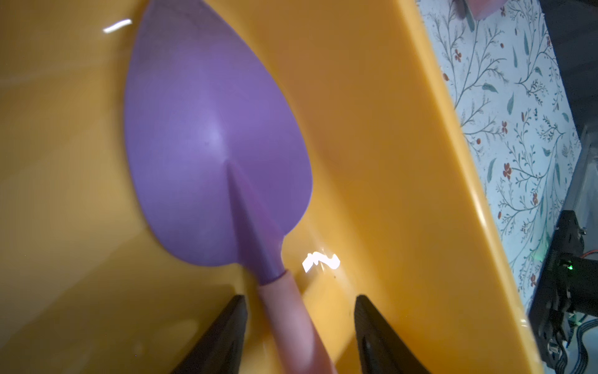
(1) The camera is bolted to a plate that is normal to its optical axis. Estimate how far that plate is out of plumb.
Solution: 64 degrees
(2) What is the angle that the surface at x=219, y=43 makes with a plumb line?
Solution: 85 degrees
